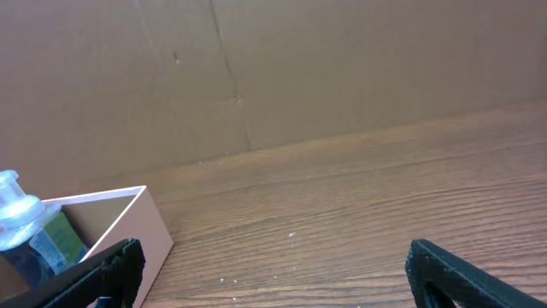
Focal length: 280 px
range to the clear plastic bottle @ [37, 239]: 33.0 cm
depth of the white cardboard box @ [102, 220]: 40.3 cm
